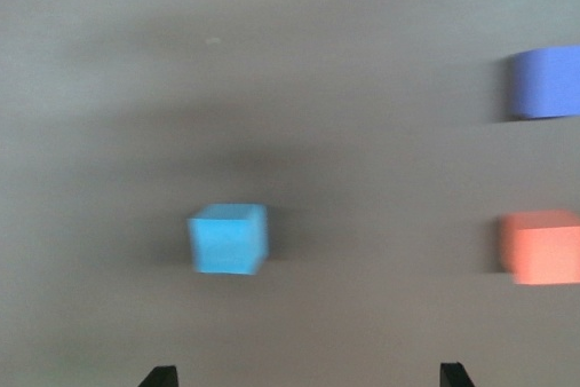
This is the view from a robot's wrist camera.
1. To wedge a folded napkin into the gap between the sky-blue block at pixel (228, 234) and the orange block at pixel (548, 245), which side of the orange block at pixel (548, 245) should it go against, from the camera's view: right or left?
left
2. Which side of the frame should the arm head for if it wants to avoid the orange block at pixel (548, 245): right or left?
left
